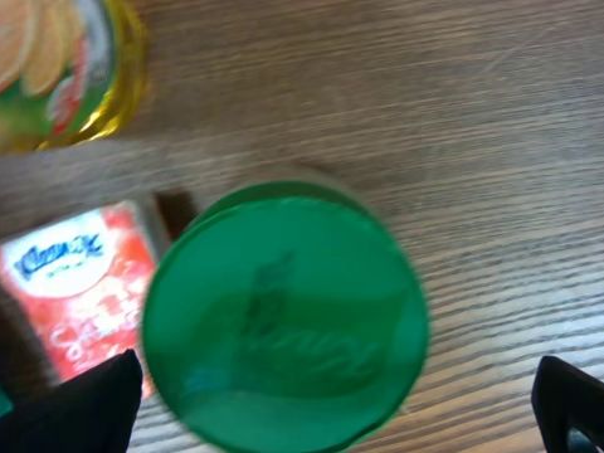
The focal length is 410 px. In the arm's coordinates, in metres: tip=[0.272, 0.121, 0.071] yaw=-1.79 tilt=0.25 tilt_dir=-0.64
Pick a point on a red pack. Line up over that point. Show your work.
Red pack: pixel (73, 268)
Spot straight below the gripper: (336, 375)
Error right in the image ≈ -0.085 m
Error up in the image ≈ 0.010 m
Image right, in the arm's axes = (cos(yaw), sin(yaw)) = (cos(-1.79), sin(-1.79)) = (-0.217, -0.976)
Image up, in the arm's axes = (-sin(yaw), cos(yaw)) = (0.976, -0.217)
Move = error right × image right + error up × image up = -0.085 × (-0.217, -0.976) + 0.010 × (0.976, -0.217) = (0.028, 0.081) m
Goal = tip + move = (0.272, 0.121) + (0.028, 0.081) = (0.300, 0.202) m
Length of the move = √(0.028² + 0.081²) = 0.086 m
Already lined up (within 0.02 m)? 0.086 ≥ 0.02, so no
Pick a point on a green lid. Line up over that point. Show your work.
Green lid: pixel (286, 320)
Spot straight below the gripper: (336, 375)
Error right in the image ≈ -0.011 m
Error up in the image ≈ 0.014 m
Image right, in the arm's axes = (cos(yaw), sin(yaw)) = (cos(-1.79), sin(-1.79)) = (-0.217, -0.976)
Image up, in the arm's axes = (-sin(yaw), cos(yaw)) = (0.976, -0.217)
Move = error right × image right + error up × image up = -0.011 × (-0.217, -0.976) + 0.014 × (0.976, -0.217) = (0.016, 0.008) m
Goal = tip + move = (0.272, 0.121) + (0.016, 0.008) = (0.288, 0.129) m
Length of the move = √(0.016² + 0.008²) = 0.018 m
Already lined up (within 0.02 m)? 0.018 < 0.02, so yes
